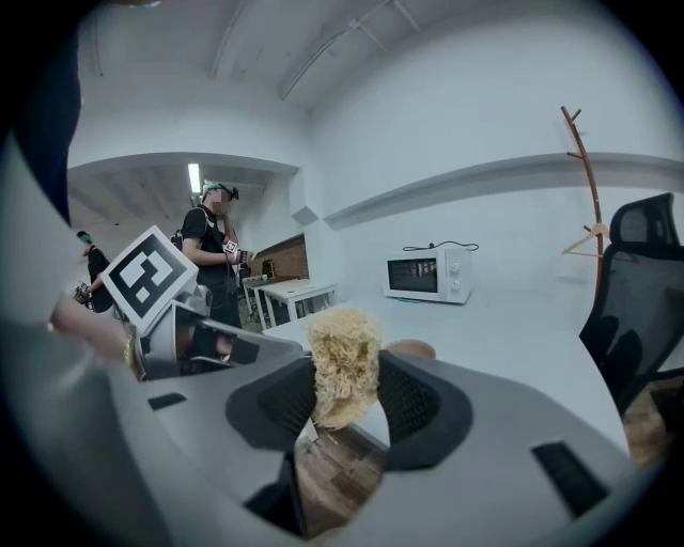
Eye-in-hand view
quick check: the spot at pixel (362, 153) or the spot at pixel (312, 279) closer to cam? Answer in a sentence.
The nearer one is the spot at pixel (362, 153).
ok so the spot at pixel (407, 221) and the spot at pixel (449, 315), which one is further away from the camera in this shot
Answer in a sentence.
The spot at pixel (407, 221) sits farther back.
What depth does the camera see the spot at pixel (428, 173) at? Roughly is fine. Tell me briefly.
Depth: 36 inches.
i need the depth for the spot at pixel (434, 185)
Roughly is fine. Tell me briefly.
40 inches, roughly.
